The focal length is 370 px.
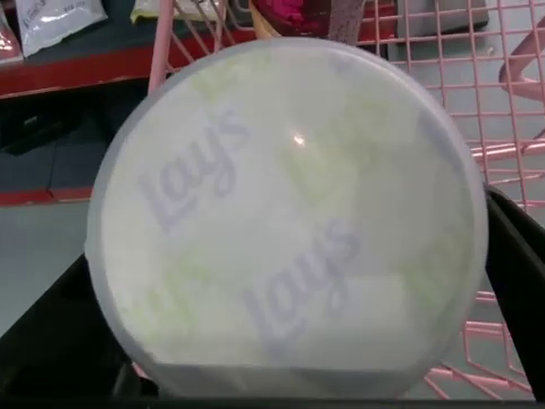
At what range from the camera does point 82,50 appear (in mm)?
502

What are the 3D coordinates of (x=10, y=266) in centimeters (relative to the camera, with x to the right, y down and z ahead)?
(-74.1, 17.6, 108.3)

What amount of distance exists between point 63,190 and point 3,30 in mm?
526

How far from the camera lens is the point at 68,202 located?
1.04 m

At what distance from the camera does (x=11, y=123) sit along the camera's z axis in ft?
3.35

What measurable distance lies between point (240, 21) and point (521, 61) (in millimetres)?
324

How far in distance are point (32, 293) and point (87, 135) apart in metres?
0.47

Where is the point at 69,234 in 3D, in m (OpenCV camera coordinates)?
(-0.548, 0.082, 1.028)

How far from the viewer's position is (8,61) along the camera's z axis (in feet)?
1.77

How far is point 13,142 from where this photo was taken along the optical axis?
1.01 m

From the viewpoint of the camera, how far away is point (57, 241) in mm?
1040

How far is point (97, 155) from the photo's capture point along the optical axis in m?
0.96

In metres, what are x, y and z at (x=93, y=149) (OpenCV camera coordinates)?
(-0.451, -0.139, 0.957)

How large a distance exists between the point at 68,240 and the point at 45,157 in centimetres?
22.7

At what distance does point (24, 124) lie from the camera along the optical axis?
100.7 cm

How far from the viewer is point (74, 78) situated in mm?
539

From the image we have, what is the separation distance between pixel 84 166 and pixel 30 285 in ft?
1.26

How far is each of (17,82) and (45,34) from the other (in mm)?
101
